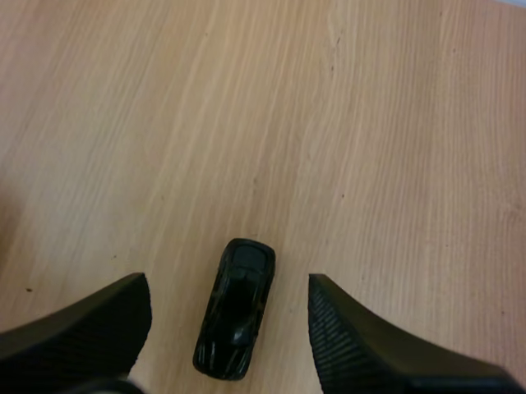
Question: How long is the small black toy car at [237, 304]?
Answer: Looks like 6.5 cm.

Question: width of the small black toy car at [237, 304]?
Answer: Probably around 2.7 cm.

